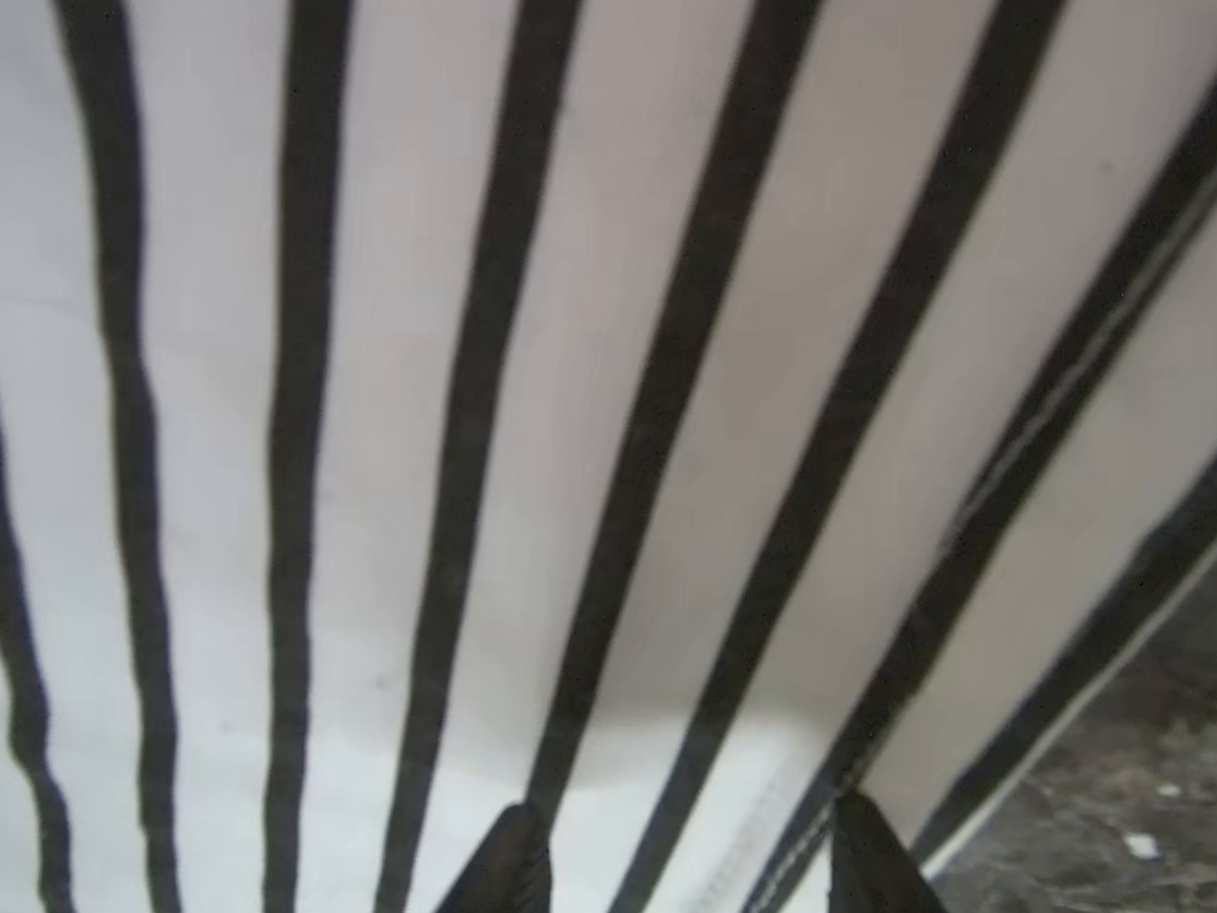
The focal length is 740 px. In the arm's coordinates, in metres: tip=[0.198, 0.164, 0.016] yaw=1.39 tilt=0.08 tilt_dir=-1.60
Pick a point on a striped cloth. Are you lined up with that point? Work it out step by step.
Striped cloth: at (475, 293)
Spot straight below the gripper: (697, 774)
Gap right in the picture ≈ -0.023 m
Gap up in the picture ≈ 0.065 m
Picture right, in the arm's axes = (cos(yaw), sin(yaw)) = (cos(1.39), sin(1.39)) = (0.180, 0.984)
Picture up, in the arm's axes = (-sin(yaw), cos(yaw)) = (-0.984, 0.180)
Move = gap right · picture right + gap up · picture up = -0.023 · (0.180, 0.984) + 0.065 · (-0.984, 0.180) = (-0.068, -0.011) m
Goal = tip + move = (0.198, 0.164) + (-0.068, -0.011) = (0.130, 0.153) m
Length of the move = √((-0.068)² + (-0.011)²) = 0.069 m
Lined up (within 0.02 m)? 0.069 ≥ 0.02, so no
